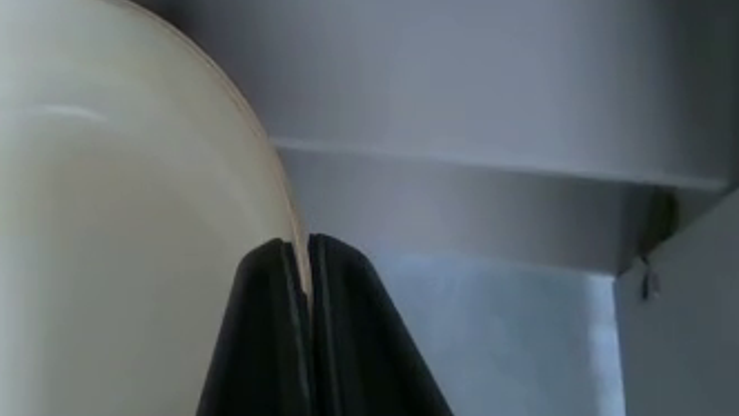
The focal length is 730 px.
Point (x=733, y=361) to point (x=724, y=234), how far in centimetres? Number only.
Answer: 8
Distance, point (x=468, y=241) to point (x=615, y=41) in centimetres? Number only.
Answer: 32
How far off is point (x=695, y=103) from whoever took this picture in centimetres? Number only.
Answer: 54
